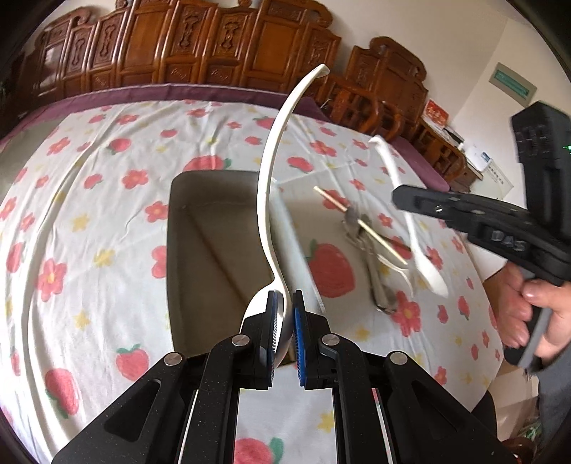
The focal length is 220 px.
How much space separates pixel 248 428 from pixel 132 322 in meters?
0.145

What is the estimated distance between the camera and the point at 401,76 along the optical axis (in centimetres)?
101.0

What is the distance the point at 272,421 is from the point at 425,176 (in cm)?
118.8

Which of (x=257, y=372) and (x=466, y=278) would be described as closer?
(x=257, y=372)

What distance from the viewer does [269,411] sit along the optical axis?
0.516 ft

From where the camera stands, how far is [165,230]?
9.13 inches

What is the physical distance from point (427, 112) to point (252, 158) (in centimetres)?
169.3

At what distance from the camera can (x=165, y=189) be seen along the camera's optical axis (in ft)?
0.868

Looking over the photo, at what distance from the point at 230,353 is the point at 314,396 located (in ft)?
0.532

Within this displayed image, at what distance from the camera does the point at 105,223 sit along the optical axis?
0.205 m

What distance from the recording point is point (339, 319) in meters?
0.236

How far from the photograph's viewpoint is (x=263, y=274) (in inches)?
9.42

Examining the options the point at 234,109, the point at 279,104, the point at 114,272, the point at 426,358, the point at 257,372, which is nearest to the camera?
the point at 257,372

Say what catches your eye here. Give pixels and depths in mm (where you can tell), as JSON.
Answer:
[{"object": "strawberry-and-flower cloth", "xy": [89, 214]}, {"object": "metal tray", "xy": [200, 250], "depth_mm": 231}, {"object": "chopstick", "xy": [361, 224], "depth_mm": 324}, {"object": "white curved spoon", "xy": [266, 169]}]

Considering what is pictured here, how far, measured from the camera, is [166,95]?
0.676m

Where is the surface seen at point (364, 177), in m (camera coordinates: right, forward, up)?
(0.178, 0.452, 0.145)

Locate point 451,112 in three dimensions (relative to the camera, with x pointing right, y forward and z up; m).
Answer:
(1.437, 1.230, 1.128)

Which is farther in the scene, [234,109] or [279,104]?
[279,104]
